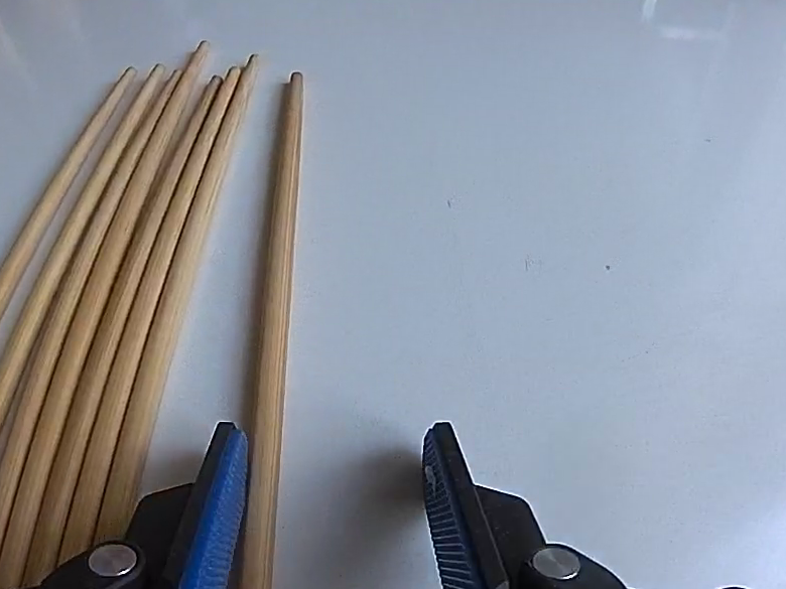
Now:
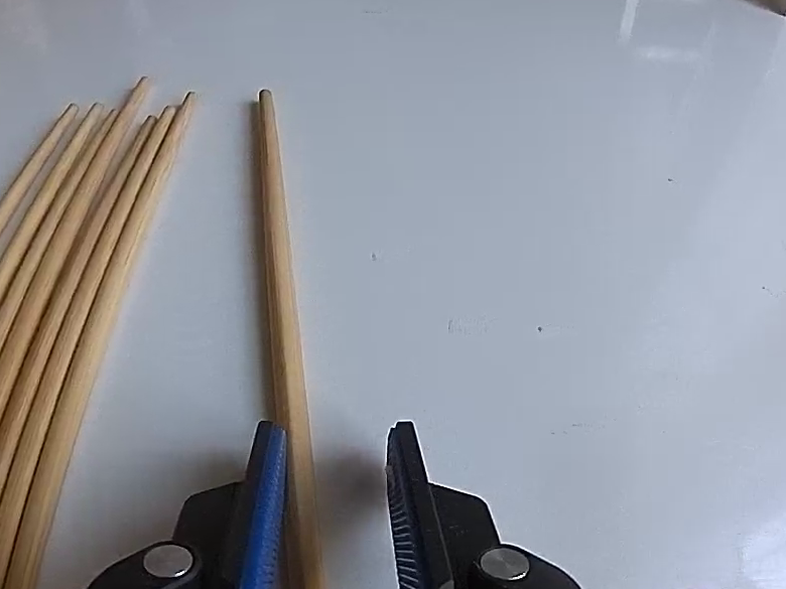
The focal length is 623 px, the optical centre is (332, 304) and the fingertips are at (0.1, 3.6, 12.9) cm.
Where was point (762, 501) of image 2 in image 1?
[776, 480]
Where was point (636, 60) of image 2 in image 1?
[657, 41]
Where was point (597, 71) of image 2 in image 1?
[617, 51]
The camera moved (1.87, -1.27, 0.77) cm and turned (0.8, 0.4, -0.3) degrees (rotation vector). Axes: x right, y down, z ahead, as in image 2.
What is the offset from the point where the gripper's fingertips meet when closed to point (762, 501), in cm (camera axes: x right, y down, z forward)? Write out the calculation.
Same point in image 1: (776, 480)
Lens distortion: too large to triangulate
Estimated depth ≈ 11.7 cm
Right of the camera ≈ 10.3 cm
Down from the camera ≈ 4.7 cm
Offset = (right, down, depth) - fingertips = (10.3, 4.7, 11.7) - (0.1, 3.6, 12.9) = (10.2, 1.1, -1.2) cm
Would closing now pinch that exact spot? no
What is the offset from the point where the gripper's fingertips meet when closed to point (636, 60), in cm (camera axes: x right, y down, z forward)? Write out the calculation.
Same point in image 1: (657, 41)
Lens distortion: too large to triangulate
Estimated depth ≈ 22.0 cm
Right of the camera ≈ 12.5 cm
Down from the camera ≈ -10.0 cm
Offset = (right, down, depth) - fingertips = (12.5, -10.0, 22.0) - (0.1, 3.6, 12.9) = (12.4, -13.6, 9.1) cm
Would closing now pinch that exact spot? no
